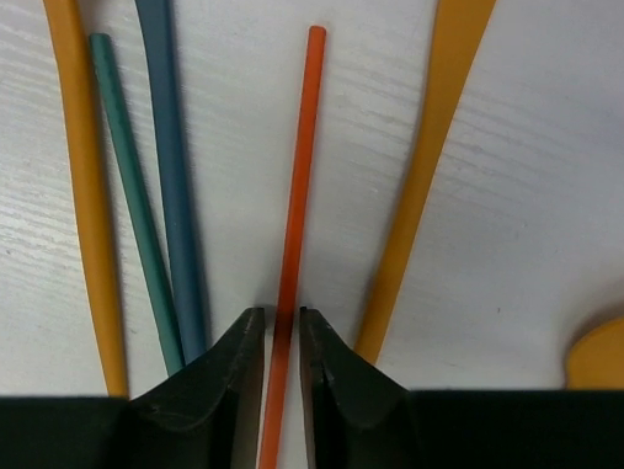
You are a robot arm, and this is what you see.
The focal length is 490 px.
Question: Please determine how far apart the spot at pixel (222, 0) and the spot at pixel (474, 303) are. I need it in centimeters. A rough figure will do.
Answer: 11

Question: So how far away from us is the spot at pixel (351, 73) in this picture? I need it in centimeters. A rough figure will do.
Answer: 12

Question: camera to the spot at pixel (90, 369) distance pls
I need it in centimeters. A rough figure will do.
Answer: 15

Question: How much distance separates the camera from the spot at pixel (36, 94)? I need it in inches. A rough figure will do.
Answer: 5

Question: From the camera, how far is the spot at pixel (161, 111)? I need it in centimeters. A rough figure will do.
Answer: 12

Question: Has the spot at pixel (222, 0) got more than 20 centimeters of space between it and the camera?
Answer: No.

